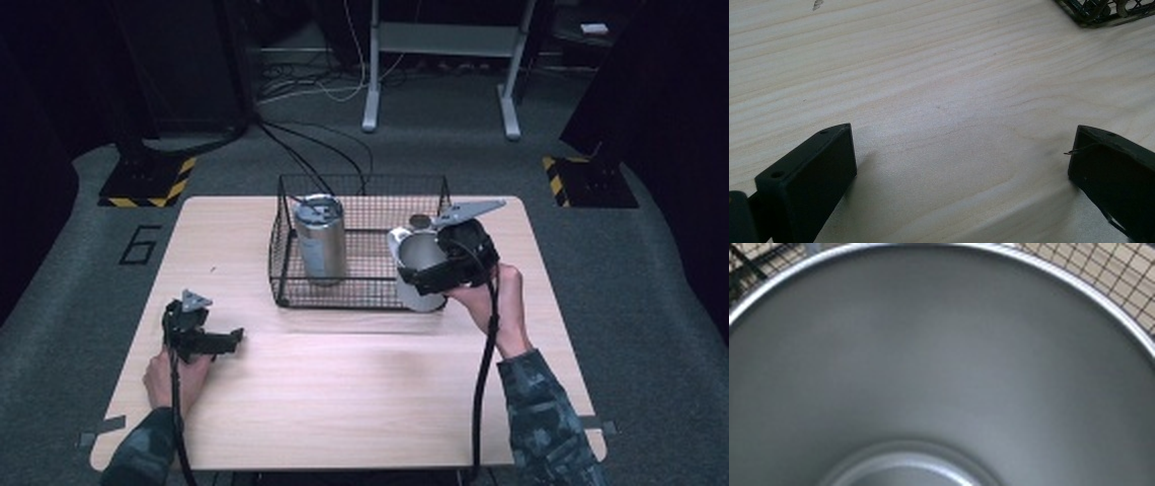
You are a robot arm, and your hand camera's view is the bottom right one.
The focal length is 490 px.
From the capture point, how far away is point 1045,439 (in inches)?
3.88

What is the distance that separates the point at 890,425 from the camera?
0.356 ft

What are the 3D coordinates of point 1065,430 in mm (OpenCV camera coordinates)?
(22, 12, 95)

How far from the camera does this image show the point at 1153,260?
0.45m

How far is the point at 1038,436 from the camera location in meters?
0.10

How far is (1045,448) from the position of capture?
9.9cm

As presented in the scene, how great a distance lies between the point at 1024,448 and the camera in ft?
0.33

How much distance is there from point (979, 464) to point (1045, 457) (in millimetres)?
16

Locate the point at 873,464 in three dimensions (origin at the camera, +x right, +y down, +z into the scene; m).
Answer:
(-0.016, 0.023, 0.111)

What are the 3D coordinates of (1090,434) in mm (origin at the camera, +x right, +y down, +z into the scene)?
(26, 12, 92)

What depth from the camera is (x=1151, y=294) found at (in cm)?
43.7

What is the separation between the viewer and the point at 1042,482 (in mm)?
100

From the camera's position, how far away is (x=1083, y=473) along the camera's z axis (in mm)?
94

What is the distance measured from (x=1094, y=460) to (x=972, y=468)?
0.093 ft
